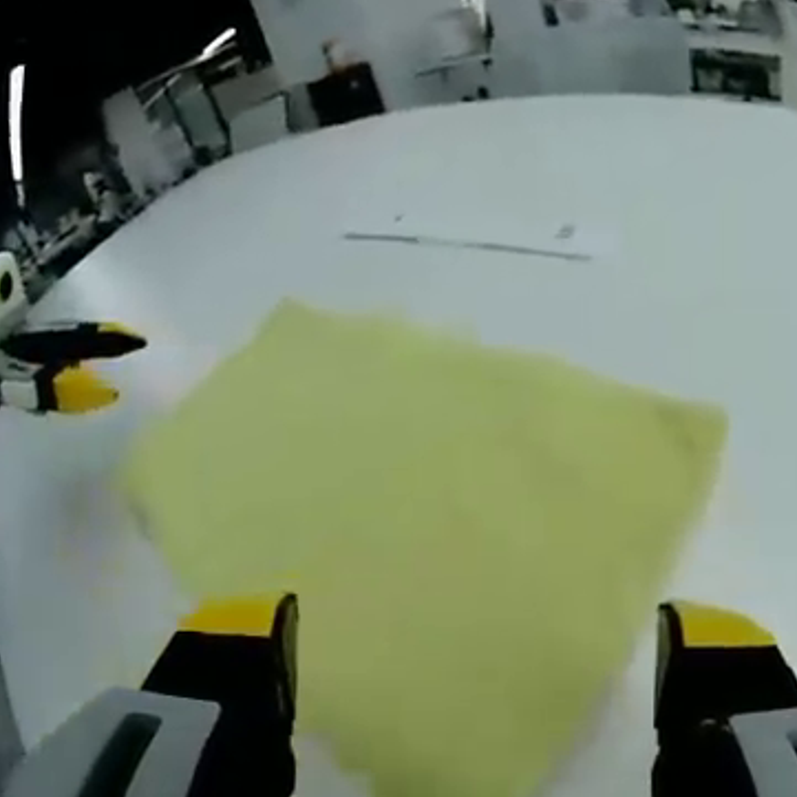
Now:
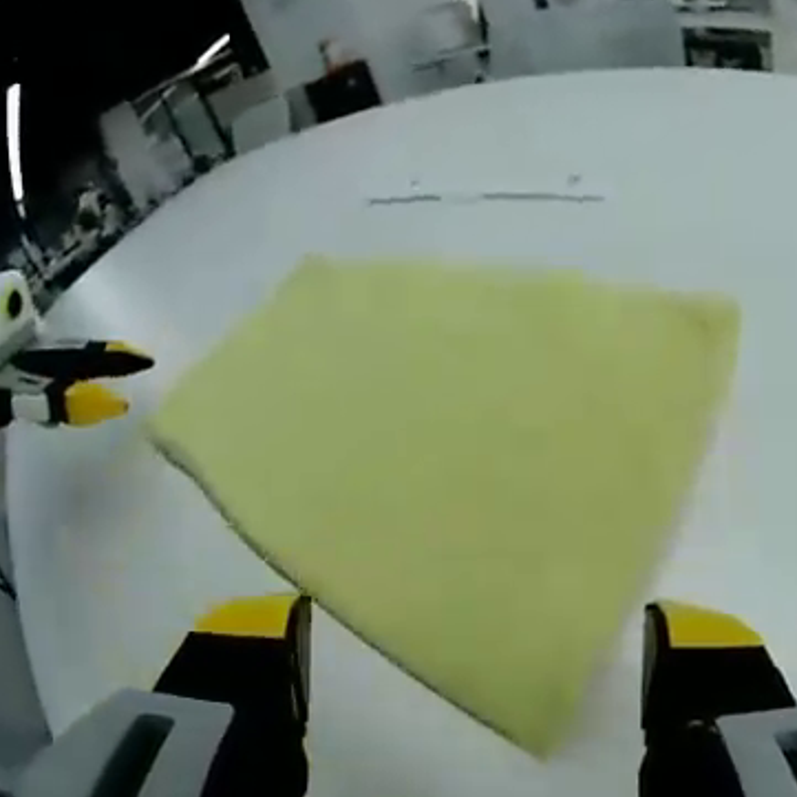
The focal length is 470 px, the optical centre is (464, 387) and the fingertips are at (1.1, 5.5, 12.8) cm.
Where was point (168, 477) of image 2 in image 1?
[140, 533]
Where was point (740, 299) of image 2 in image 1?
[728, 402]
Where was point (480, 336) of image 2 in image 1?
[450, 424]
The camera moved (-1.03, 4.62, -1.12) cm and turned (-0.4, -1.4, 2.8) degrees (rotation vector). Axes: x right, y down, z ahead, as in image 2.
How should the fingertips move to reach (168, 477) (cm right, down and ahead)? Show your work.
In image 1: (140, 533)
Lens distortion: too large to triangulate
Depth ≈ 27.0 cm
Right of the camera ≈ -20.1 cm
Down from the camera ≈ 6.1 cm
From the fingertips = (right, down, depth) − fingertips = (-20.1, 6.1, 27.0) − (1.1, 5.5, 12.8) = (-21.2, 0.6, 14.2) cm
Between the fingers? no
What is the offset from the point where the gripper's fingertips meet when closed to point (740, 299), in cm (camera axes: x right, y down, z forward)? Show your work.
In image 1: (728, 402)
Lens distortion: too large to triangulate
Depth ≈ 22.2 cm
Right of the camera ≈ 15.1 cm
Down from the camera ≈ -4.8 cm
From the fingertips = (right, down, depth) − fingertips = (15.1, -4.8, 22.2) − (1.1, 5.5, 12.8) = (14.0, -10.3, 9.4) cm
Between the fingers? no
